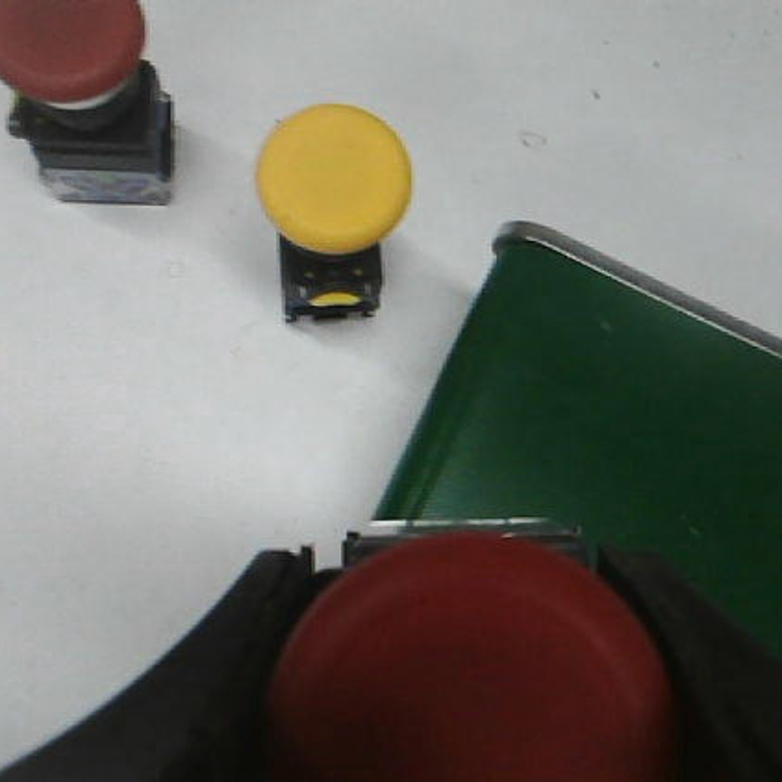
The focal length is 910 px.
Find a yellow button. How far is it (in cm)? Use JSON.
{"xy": [334, 167], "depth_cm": 22.4}
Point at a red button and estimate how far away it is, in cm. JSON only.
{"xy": [63, 50], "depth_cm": 21.9}
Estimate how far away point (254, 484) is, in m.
0.278
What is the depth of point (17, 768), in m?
0.071
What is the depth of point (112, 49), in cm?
22.1
